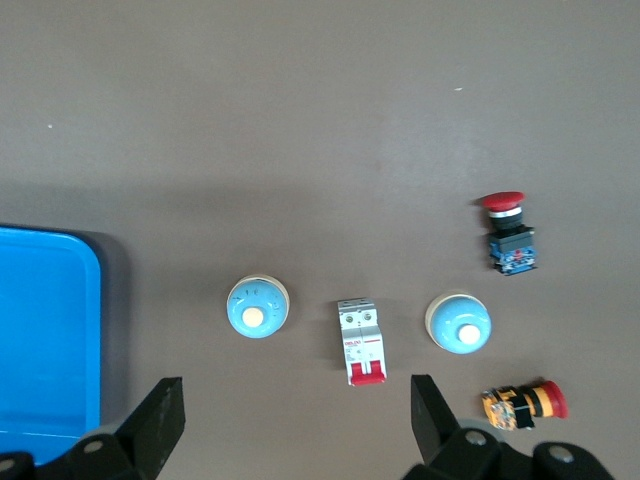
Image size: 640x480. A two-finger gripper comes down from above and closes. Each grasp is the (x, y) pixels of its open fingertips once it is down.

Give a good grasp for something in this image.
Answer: [[477, 237], [533, 224]]

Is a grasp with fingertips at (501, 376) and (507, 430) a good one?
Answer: Yes

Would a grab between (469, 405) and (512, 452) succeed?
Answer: No

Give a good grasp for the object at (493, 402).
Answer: [[534, 365], [551, 422]]

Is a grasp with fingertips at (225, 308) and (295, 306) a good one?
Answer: Yes

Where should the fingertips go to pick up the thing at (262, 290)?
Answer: [[222, 286], [295, 320]]

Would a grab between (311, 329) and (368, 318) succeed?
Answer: No

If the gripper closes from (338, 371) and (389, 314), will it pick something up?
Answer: Yes

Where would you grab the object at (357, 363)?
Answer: [[332, 342], [389, 334]]

